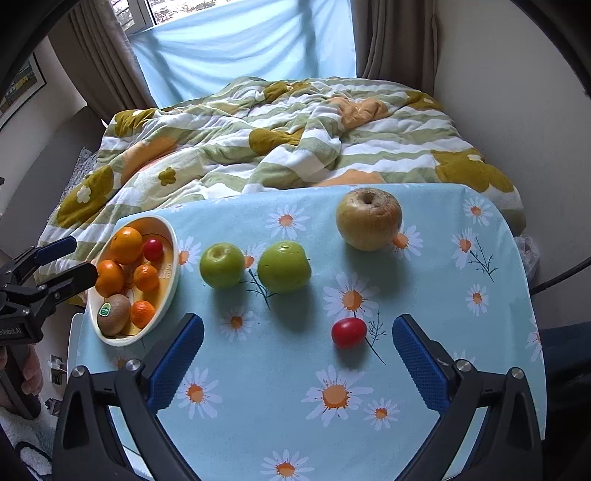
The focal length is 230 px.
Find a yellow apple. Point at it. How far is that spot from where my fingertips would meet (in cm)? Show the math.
Where the fingertips would meet: pixel (297, 315), depth ≈ 12.9 cm
Yellow apple: pixel (368, 218), depth ≈ 20.8 cm
Ahead = object depth - fingertip depth = 20.8 - 12.9 = 7.9 cm
Right of the fingertips ≈ 6.8 cm
Down from the fingertips ≈ -7.0 cm
Total distance = sqrt(ahead^2 + right^2 + down^2) = sqrt(7.9^2 + 6.8^2 + (-7.0)^2) = 12.6 cm
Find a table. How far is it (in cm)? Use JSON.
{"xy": [425, 295], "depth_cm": 22.2}
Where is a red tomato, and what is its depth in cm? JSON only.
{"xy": [348, 332], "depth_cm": 19.7}
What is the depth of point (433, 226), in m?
0.26
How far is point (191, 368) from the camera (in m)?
0.22
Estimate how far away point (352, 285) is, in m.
0.24
